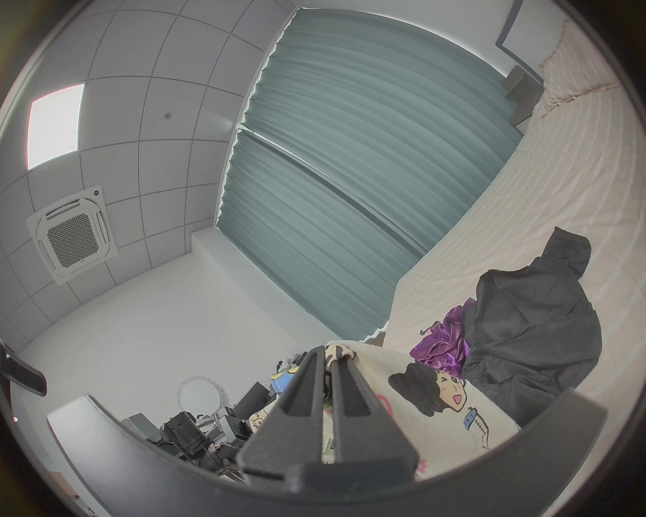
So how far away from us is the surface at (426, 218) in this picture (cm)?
131.0
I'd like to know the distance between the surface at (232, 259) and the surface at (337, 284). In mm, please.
1557
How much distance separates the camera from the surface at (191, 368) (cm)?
146.6
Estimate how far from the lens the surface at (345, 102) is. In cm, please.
120.1
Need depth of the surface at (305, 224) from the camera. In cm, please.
187.4
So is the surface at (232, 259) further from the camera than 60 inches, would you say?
Yes.
